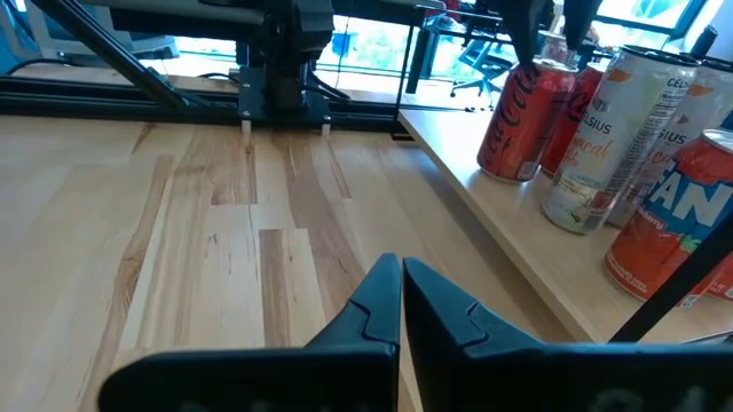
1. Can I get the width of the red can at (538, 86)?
Around 5.8 centimetres
